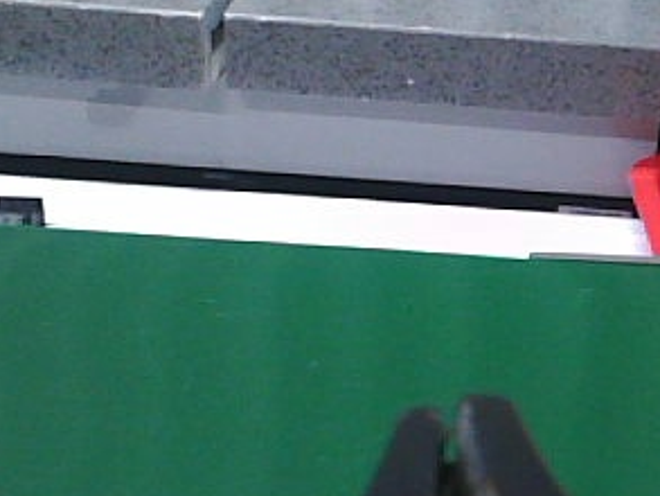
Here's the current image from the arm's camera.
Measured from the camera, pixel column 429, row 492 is 94 mm away.
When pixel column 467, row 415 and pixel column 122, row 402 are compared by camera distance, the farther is pixel column 122, row 402.
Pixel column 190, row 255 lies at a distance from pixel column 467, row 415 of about 271 mm.
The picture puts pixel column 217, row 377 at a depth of 320 mm.
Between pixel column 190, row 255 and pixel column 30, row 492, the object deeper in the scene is pixel column 190, row 255.
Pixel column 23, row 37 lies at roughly 539 mm from the camera.
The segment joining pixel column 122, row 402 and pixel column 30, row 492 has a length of 38 mm.
